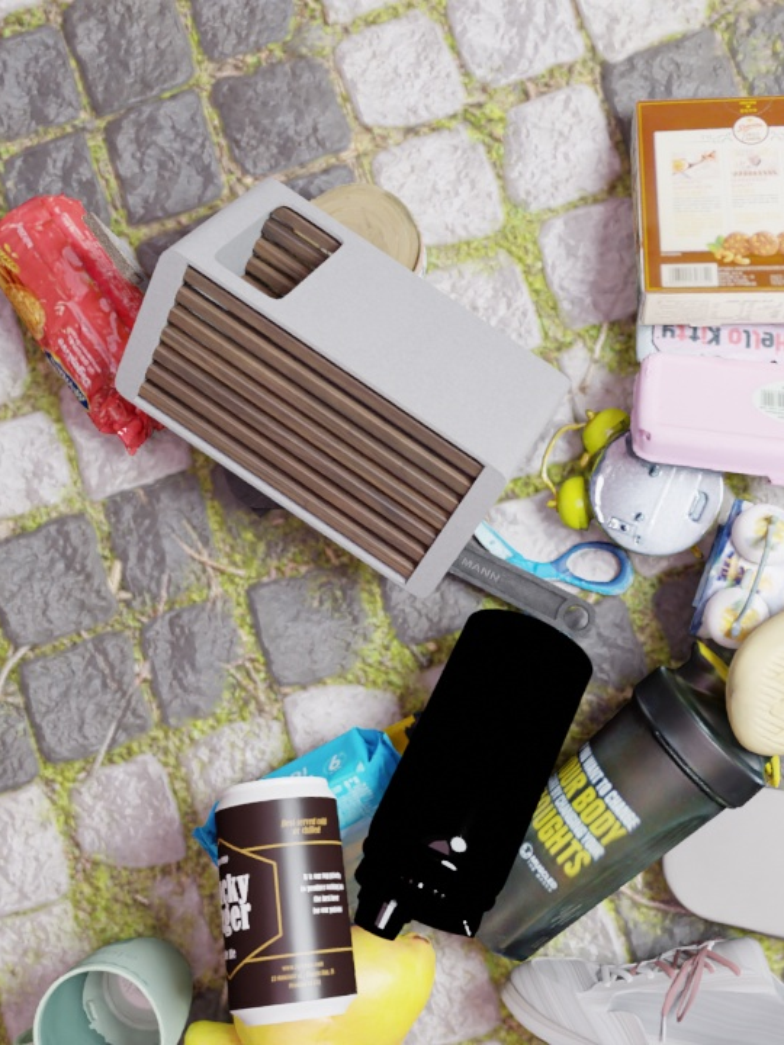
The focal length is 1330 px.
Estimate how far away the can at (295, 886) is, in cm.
75.4
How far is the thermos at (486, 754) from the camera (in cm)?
79.3
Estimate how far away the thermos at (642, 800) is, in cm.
82.0
